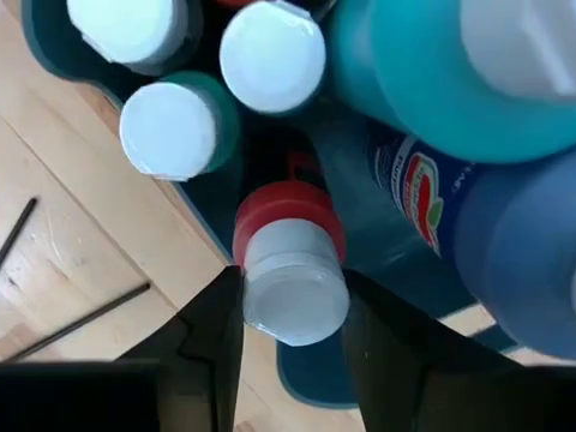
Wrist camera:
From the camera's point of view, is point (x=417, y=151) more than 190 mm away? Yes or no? no
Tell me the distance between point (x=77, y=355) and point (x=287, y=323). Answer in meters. 0.229
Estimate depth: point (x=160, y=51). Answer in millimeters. 96
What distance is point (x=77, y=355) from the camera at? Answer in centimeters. 25.5
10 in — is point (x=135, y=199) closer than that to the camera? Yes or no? yes
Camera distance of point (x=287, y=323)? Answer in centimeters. 9.3
